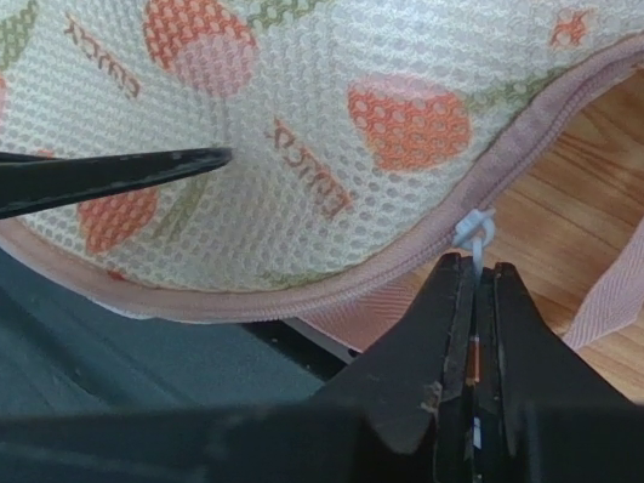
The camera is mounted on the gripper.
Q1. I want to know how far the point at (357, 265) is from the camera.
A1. Maybe 14.8 cm.

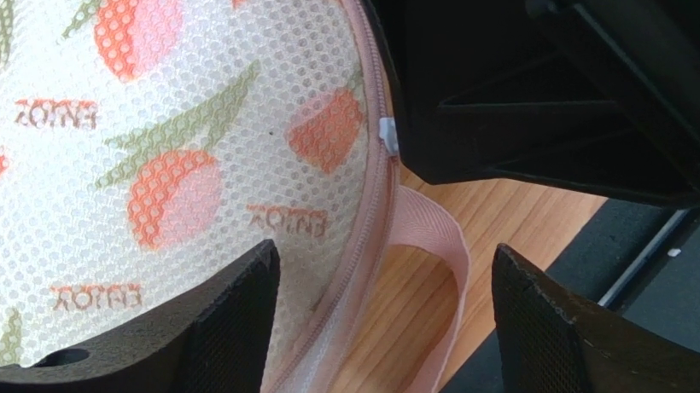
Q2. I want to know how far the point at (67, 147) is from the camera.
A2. Maybe 15.0 cm.

